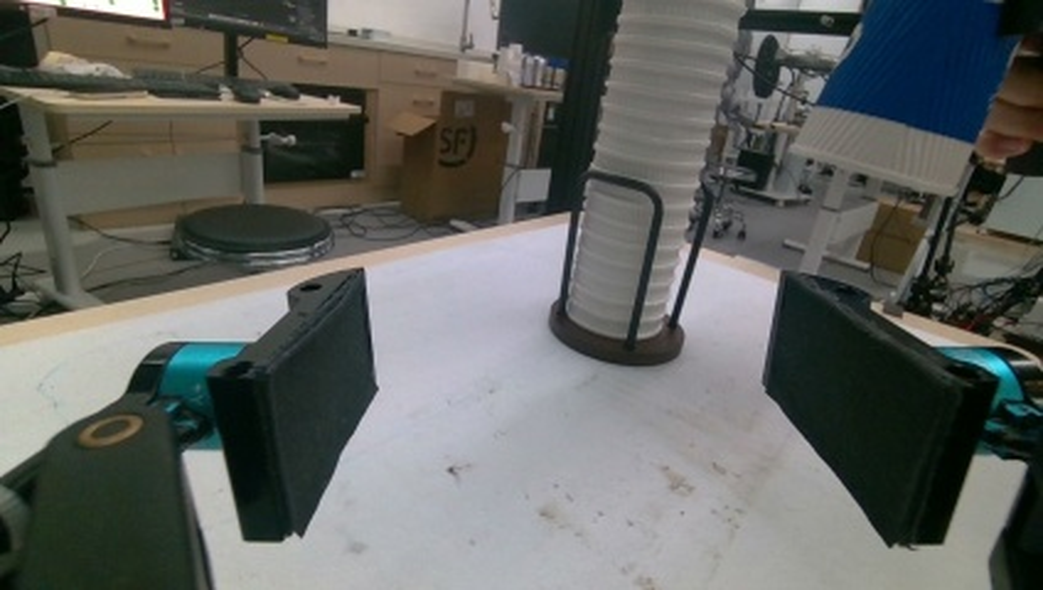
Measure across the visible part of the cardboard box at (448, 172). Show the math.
Real span ≈ 60.4 cm
Endpoints: (448, 92), (448, 217)
Apparent span = 217 - 92 = 125 px
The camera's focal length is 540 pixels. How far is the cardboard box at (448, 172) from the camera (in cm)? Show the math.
Distance = focal length × real span / apparent span = 540 × 60.4 / 125 = 260.9 cm
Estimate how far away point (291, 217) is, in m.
1.252
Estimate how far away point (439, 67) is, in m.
2.892
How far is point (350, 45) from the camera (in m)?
2.514
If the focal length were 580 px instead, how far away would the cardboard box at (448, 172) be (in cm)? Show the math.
Distance = focal length × real span / apparent span = 580 × 60.4 / 125 = 280.3 cm
